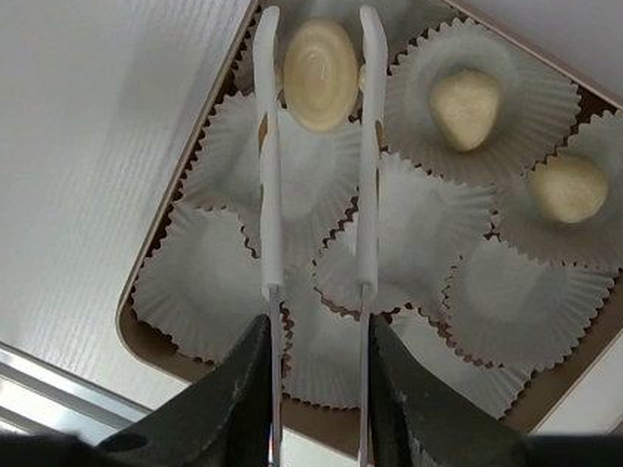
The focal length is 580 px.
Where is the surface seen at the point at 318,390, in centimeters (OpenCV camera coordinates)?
(0.4, 7.5, 27.8)

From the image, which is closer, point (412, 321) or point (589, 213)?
point (589, 213)

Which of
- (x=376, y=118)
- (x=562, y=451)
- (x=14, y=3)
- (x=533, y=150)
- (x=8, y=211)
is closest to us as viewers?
(x=562, y=451)

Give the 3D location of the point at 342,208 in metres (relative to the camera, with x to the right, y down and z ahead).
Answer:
(0.013, -0.010, 0.245)

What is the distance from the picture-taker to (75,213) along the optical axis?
289mm

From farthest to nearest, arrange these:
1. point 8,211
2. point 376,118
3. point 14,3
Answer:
1. point 8,211
2. point 14,3
3. point 376,118

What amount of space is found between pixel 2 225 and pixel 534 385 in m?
0.271

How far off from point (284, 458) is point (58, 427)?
5.24 inches

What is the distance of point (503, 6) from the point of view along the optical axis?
23.9cm

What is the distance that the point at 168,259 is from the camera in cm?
26.9

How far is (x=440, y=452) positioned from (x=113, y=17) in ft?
0.794

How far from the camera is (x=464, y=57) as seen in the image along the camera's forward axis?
23.7 centimetres

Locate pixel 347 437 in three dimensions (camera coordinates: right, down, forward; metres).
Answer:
(0.017, 0.096, 0.271)

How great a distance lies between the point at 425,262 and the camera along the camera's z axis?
0.278m

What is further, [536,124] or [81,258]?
[81,258]

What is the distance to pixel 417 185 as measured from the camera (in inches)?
10.49

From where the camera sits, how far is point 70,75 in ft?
0.864

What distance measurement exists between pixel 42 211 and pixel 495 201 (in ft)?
0.707

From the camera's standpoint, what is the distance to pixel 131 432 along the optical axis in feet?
0.265

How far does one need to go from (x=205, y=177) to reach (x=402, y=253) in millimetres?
99

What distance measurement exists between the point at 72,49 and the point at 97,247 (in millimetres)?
95

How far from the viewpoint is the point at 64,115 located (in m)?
0.271

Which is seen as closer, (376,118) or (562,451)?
(562,451)
